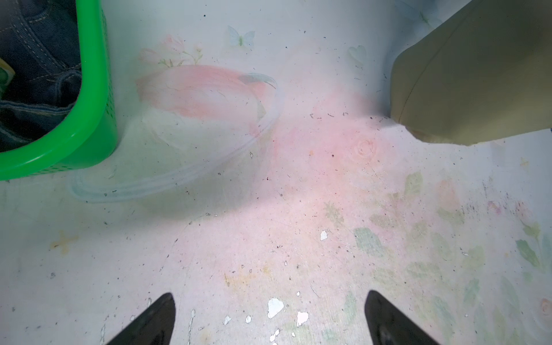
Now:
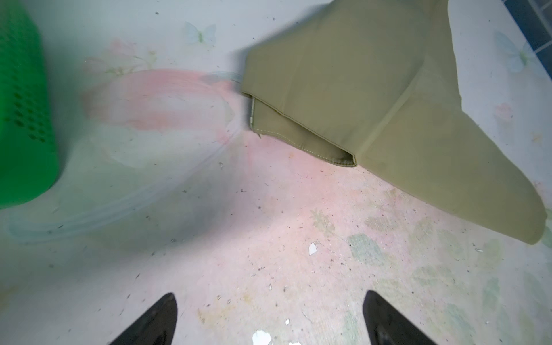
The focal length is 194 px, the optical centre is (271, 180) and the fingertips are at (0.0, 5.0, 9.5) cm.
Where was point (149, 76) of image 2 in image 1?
[195, 70]
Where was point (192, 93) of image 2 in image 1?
[230, 90]
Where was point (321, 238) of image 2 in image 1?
[331, 227]
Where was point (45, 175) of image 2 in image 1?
[107, 146]
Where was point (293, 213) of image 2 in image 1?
[310, 203]
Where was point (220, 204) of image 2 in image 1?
[248, 188]
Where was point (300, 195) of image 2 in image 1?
[316, 188]
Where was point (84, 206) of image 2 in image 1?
[135, 176]
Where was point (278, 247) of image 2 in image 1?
[295, 230]
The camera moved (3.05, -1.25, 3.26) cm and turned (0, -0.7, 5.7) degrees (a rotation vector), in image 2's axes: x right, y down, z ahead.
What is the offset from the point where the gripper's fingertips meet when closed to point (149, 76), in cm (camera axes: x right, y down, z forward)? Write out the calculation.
Same point in image 1: (195, 70)
Lens distortion: small
Corrected for the turn = (195, 70) rotated by (0, 0.7, -5.7) degrees = (187, 78)
Shift in x = 187 − 149 = 38 px
Pixels from centre = 187 − 271 = -84 px
Depth = (focal length × move right − pixels from centre × move ahead) ÷ shift = (194 × 3.05 − (-84) × 3.26) ÷ 38 = (591.7 − (-273.84)) ÷ 38 = 865.54 ÷ 38 = 22.8 cm
Right of the camera ≈ -14.3 cm
Down from the camera ≈ -11.6 cm
From the fingertips = (right, down, depth) − fingertips = (-14.3, -11.6, 22.8) − (0.0, 5.0, 9.5) = (-14.3, -16.6, 13.3) cm
Between the fingers? no
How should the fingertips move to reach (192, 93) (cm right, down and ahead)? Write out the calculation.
Same point in image 1: (230, 90)
Lens distortion: small
Corrected for the turn = (230, 90) rotated by (0, 0.7, -5.7) degrees = (224, 95)
Shift in x = 224 − 192 = 32 px
Pixels from centre = 224 − 271 = -47 px
Depth = (focal length × move right − pixels from centre × move ahead) ÷ shift = (194 × 3.05 − (-47) × 3.26) ÷ 32 = (591.7 − (-153.22)) ÷ 32 = 744.92 ÷ 32 = 23.3 cm
Right of the camera ≈ -9.5 cm
Down from the camera ≈ -9.8 cm
From the fingertips = (right, down, depth) − fingertips = (-9.5, -9.8, 23.3) − (0.0, 5.0, 9.5) = (-9.5, -14.8, 13.8) cm
Between the fingers? no
